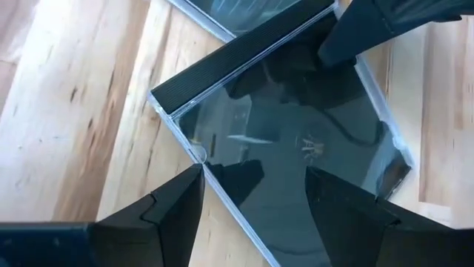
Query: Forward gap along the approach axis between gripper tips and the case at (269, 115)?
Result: 1.4 in
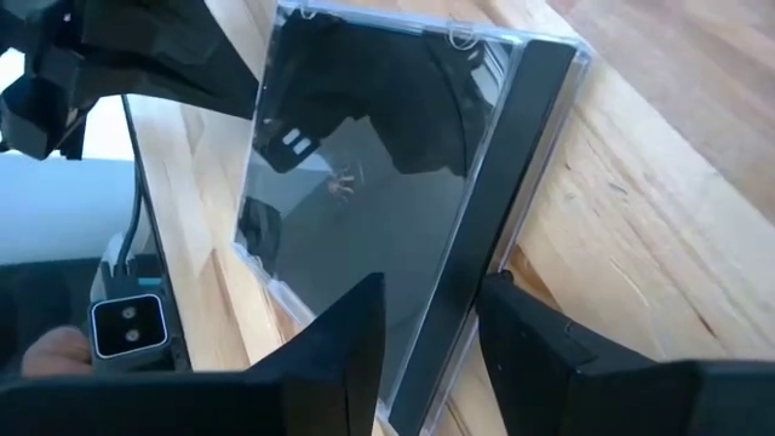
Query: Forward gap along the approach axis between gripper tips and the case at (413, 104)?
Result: 1.6 in
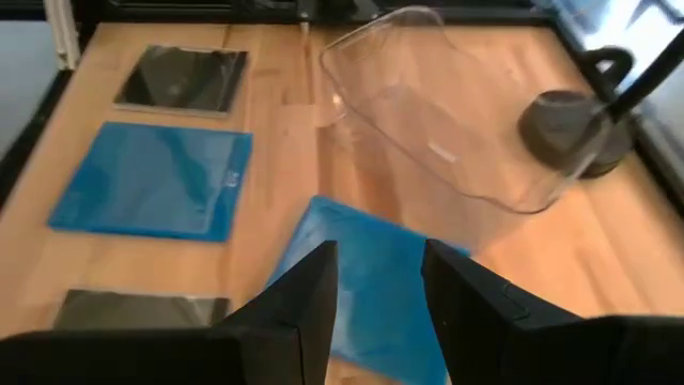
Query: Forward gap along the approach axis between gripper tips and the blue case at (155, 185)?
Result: 10.1 in
